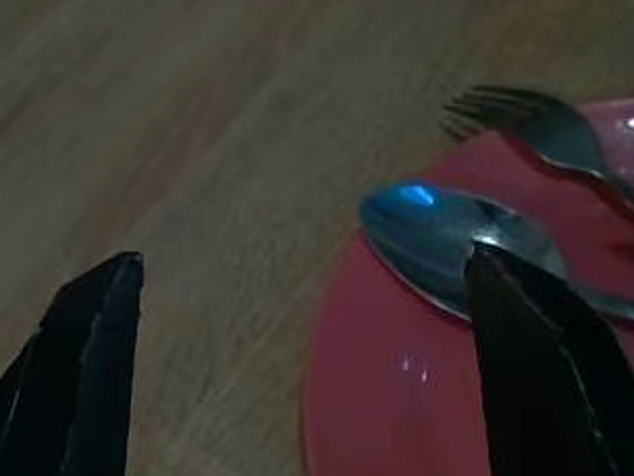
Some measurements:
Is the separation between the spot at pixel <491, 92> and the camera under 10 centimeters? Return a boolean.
False
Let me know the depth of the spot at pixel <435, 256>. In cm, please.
Around 25.6 centimeters.
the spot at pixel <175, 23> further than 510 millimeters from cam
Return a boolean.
False
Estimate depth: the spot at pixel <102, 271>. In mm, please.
98 millimeters.
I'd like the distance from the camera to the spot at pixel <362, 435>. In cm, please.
Somewhere near 23.1 centimeters.
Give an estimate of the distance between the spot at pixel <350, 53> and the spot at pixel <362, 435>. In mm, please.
About 171 millimeters, straight-line.
